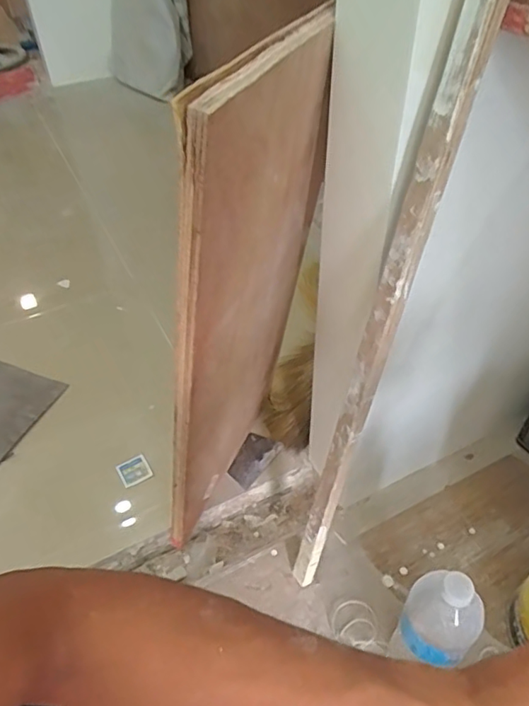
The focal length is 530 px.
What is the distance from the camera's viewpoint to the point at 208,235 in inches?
15.62

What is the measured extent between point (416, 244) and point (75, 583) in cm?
36.8

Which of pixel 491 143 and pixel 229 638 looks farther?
pixel 491 143

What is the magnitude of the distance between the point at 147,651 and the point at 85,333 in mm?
1118

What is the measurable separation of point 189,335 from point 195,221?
0.386ft

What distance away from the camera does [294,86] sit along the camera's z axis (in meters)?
0.429

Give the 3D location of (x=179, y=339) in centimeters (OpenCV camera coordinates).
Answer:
(-7.4, -1.2, 47.0)

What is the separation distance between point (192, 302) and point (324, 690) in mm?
280

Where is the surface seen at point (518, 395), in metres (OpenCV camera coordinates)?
(0.432, 0.072, 0.901)

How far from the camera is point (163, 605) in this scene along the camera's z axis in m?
0.315

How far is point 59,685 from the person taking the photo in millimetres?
300

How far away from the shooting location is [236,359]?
2.113 ft

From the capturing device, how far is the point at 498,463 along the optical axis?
3.046ft

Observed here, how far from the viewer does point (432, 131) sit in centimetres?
41.6

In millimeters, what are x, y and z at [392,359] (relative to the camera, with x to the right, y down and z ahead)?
(155, 7, 646)

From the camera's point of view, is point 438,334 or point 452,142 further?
point 438,334

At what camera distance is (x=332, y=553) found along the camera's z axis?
0.811 meters

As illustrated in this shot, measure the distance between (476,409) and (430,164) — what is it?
563 mm

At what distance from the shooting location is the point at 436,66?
15.95 inches

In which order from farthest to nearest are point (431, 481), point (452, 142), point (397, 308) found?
point (431, 481) → point (397, 308) → point (452, 142)

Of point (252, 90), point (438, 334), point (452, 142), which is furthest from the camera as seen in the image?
point (438, 334)

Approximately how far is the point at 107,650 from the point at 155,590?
0.039 m

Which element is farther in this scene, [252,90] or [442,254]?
[442,254]
